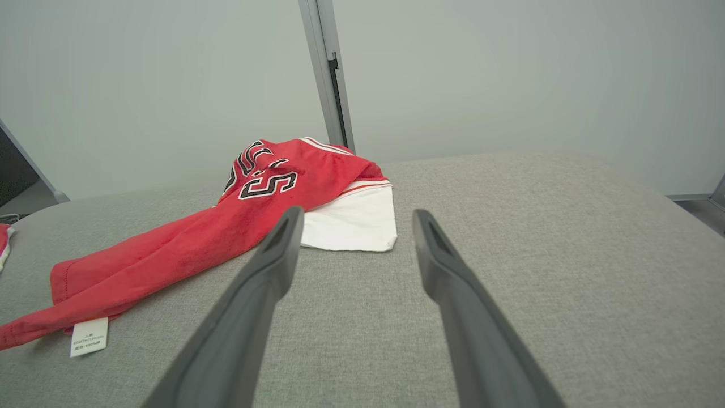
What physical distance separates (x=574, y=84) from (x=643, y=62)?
138 millimetres

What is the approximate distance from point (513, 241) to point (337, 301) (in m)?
0.173

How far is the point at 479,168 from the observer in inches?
15.45

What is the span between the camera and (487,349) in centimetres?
6.0

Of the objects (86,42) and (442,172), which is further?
(86,42)

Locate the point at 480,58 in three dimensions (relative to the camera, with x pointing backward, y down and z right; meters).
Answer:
(-0.582, -0.303, 0.253)

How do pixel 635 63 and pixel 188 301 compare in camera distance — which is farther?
pixel 635 63

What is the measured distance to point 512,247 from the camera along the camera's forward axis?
0.255m

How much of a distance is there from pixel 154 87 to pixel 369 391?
2.723ft

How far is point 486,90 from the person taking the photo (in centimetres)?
61.6

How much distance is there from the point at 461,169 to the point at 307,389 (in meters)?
0.328

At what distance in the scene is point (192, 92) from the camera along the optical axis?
67.6 centimetres

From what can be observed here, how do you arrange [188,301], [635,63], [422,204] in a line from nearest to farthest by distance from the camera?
[188,301] < [422,204] < [635,63]

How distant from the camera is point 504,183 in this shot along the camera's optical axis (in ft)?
1.137

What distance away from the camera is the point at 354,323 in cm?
21.2

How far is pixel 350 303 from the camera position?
0.743 ft

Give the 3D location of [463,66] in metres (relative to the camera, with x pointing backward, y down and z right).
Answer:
(-0.595, -0.290, 0.222)

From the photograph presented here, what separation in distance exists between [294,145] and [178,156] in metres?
0.610

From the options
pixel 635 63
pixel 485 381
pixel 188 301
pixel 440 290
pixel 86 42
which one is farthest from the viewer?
pixel 86 42

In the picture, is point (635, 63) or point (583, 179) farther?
point (635, 63)

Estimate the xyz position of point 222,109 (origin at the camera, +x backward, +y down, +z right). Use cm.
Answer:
(-69.6, -23.0, -35.0)

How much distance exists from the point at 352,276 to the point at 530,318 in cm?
14.2

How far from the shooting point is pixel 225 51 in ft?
2.034
